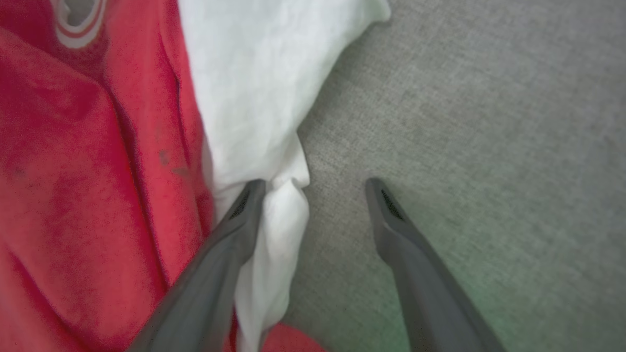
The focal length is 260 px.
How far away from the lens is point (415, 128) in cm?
9.0

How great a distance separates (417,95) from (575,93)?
54 mm

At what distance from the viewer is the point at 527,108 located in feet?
0.279

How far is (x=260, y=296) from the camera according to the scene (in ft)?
0.304

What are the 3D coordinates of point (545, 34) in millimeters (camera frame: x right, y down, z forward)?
(82, -50, 85)

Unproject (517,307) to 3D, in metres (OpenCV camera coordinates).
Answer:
(0.069, 0.044, 0.084)

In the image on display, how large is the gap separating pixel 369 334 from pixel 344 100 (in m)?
0.086

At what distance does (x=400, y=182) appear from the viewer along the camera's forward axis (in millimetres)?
90

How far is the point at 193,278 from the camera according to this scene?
0.216 feet

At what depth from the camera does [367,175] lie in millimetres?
92

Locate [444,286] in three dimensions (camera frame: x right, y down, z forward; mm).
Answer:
(33, 28, 65)

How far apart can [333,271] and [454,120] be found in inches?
2.70

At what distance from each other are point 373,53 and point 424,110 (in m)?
0.028

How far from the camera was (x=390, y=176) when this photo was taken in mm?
91

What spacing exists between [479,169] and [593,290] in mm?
56

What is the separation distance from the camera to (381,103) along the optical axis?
0.092m

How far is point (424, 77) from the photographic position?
0.295ft

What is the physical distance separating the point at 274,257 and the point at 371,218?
0.037m
